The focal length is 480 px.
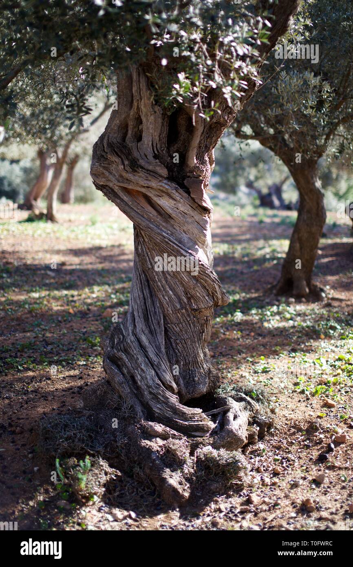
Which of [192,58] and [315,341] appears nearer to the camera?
[192,58]

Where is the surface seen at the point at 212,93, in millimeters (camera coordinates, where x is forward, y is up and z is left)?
(4797, 1908, -359)

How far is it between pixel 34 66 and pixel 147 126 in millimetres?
1233

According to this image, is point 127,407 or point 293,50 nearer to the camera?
point 127,407

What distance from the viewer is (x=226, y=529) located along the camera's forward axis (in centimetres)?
398

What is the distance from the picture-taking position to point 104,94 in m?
9.15

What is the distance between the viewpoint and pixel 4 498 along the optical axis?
409 centimetres

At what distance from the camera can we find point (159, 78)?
4.65m

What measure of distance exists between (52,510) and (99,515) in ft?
1.29

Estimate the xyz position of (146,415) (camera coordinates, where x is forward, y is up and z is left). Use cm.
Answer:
(482, -133, 30)

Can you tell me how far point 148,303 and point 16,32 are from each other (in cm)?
291

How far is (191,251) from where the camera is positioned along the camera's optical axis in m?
4.84

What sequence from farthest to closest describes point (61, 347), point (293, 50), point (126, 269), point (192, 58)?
point (126, 269), point (61, 347), point (293, 50), point (192, 58)

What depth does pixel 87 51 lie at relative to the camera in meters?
5.82

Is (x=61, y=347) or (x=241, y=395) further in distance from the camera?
(x=61, y=347)

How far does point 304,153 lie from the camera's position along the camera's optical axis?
8.96 m

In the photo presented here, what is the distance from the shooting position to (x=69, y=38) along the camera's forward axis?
4.23 meters

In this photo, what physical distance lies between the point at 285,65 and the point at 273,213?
75.6ft

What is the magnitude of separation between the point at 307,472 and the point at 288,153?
632 cm

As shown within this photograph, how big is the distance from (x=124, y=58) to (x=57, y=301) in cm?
671

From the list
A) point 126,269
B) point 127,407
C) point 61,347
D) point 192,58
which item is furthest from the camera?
point 126,269

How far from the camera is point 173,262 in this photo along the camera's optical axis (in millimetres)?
4875

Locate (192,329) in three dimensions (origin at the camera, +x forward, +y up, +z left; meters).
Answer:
(5.21, -0.50, -0.17)
